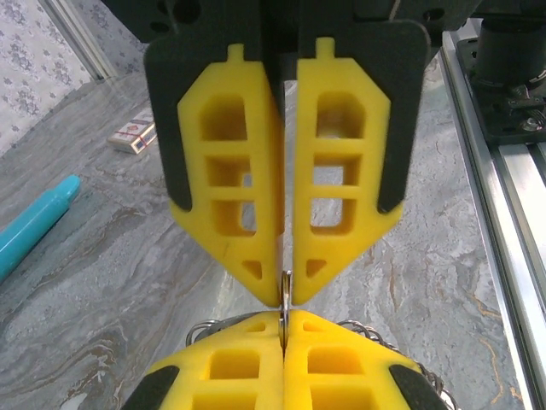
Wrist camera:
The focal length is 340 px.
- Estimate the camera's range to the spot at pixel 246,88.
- 7.0 cm
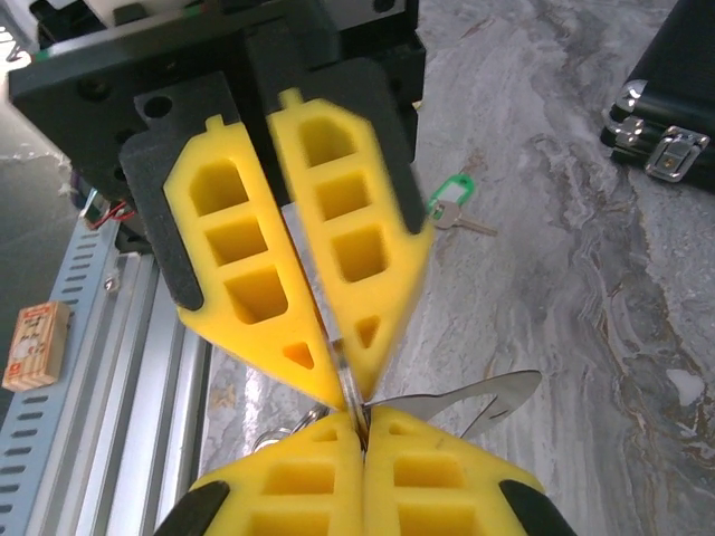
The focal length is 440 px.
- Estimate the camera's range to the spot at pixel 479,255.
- 31.8 cm
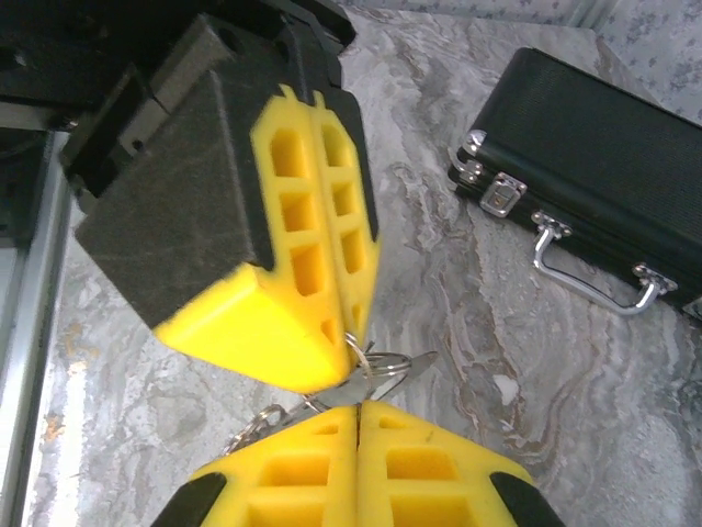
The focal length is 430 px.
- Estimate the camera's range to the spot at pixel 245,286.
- 7.5 cm
